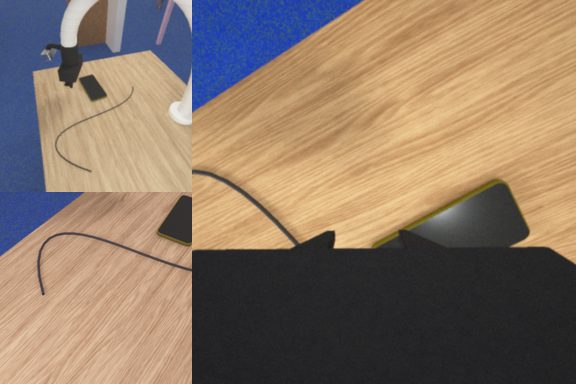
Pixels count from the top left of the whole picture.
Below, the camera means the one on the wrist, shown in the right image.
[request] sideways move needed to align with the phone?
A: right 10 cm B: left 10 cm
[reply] A
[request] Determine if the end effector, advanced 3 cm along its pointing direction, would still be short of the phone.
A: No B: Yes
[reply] B
